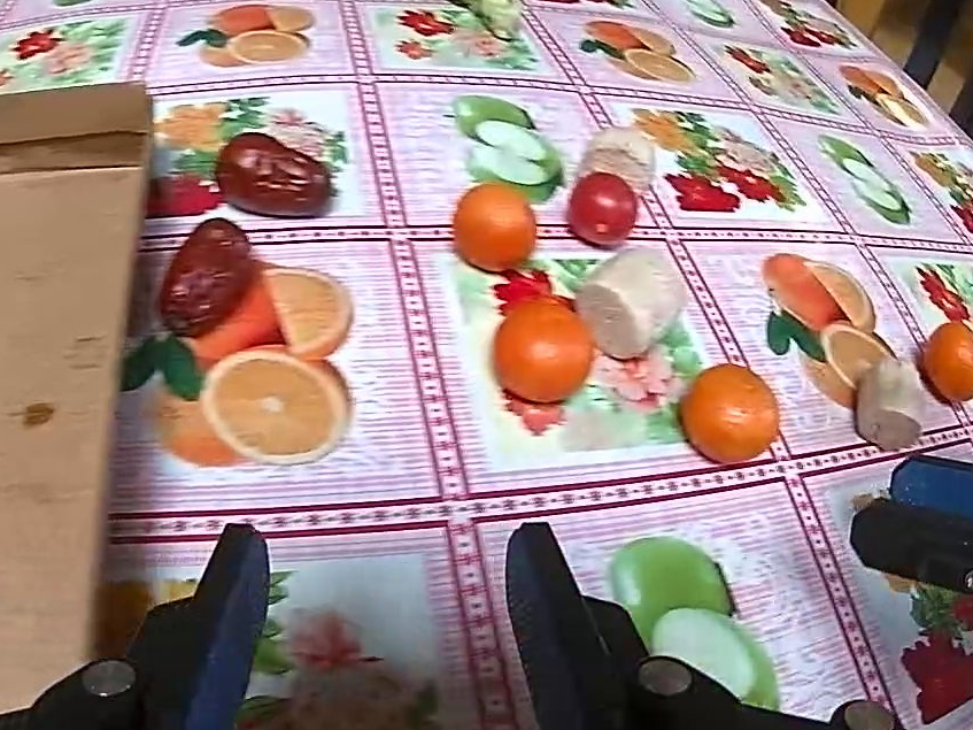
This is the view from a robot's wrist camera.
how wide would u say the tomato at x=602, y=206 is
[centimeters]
2.9 cm
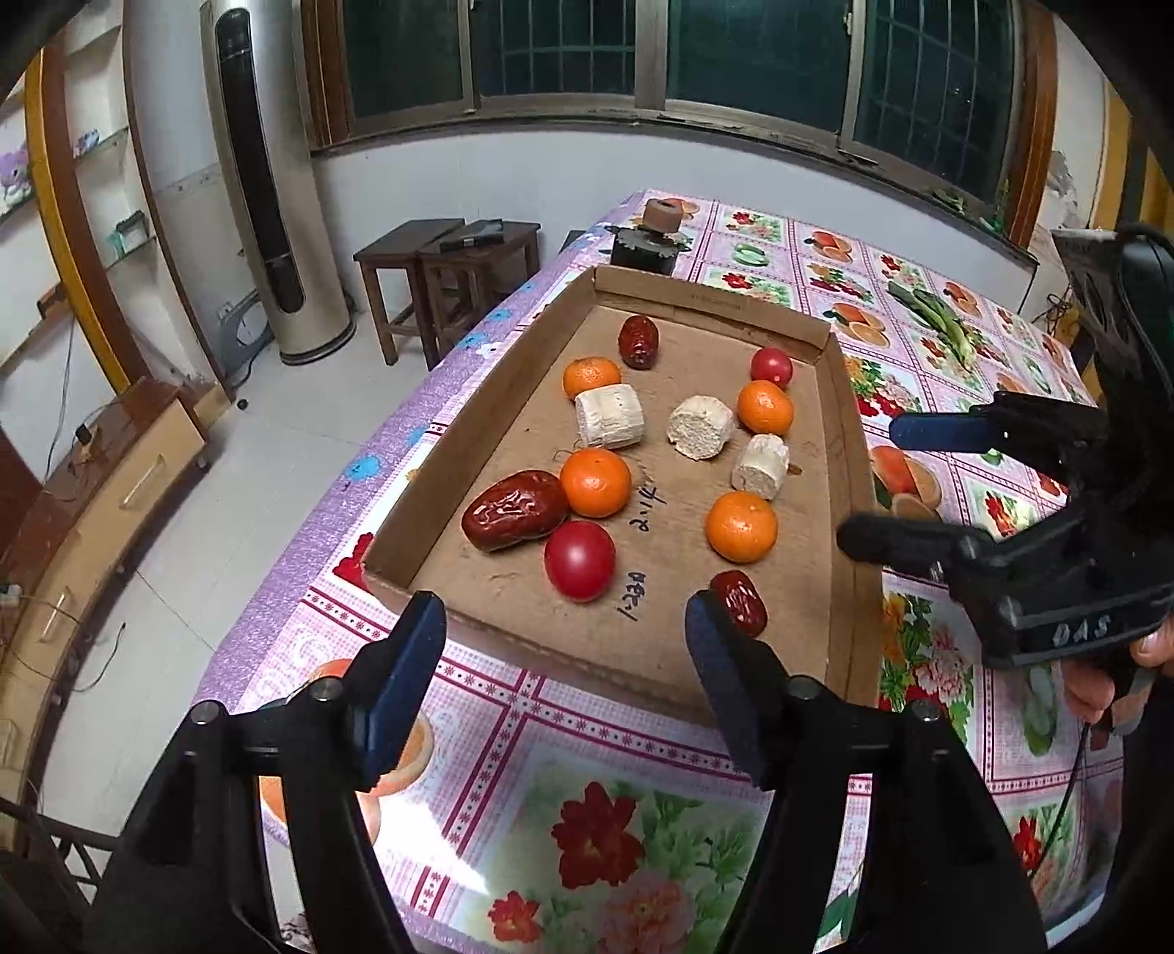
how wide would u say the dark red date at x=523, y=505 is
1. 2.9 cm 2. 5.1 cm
1
